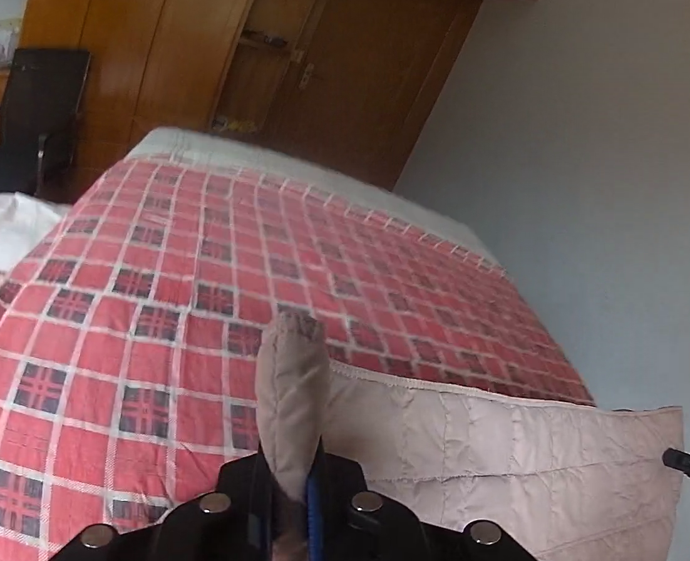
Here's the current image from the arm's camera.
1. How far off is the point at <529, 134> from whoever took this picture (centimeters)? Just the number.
153.0
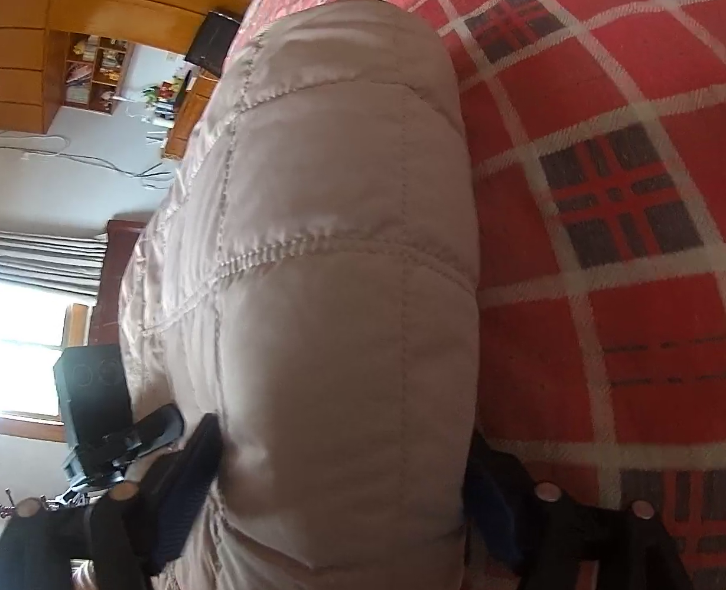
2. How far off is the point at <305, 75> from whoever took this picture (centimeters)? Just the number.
8.9
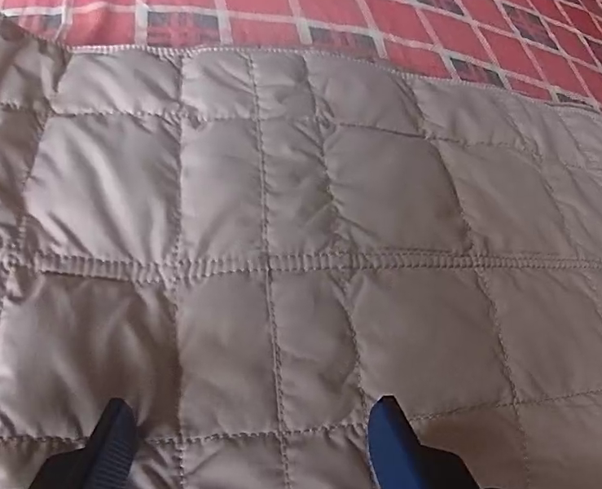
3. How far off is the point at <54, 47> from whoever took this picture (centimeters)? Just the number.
17.5
